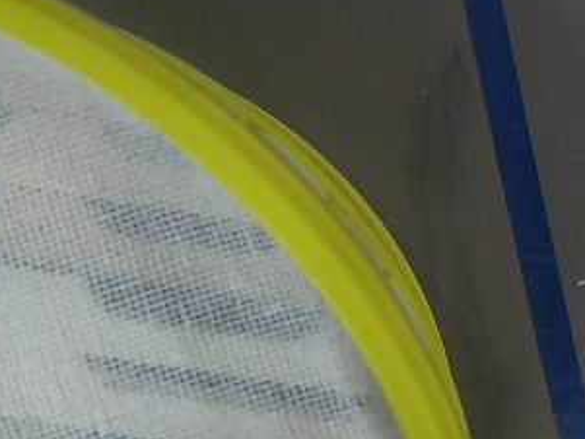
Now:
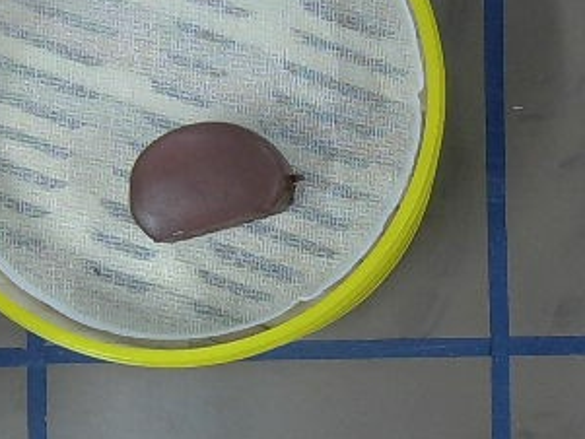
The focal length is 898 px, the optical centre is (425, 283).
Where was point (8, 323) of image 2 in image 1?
out of view
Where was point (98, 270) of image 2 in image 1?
out of view
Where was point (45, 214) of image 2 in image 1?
out of view
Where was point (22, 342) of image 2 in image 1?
out of view
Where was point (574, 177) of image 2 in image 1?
out of view
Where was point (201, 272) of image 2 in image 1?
out of view
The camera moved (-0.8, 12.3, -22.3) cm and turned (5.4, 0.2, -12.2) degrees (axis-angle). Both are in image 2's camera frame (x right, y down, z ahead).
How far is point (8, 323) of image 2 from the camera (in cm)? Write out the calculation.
In image 1: out of view, so can't triangulate
Estimated depth: about 47.3 cm
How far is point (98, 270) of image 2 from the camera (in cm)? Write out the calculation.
In image 1: out of view, so can't triangulate
Estimated depth: about 39.2 cm
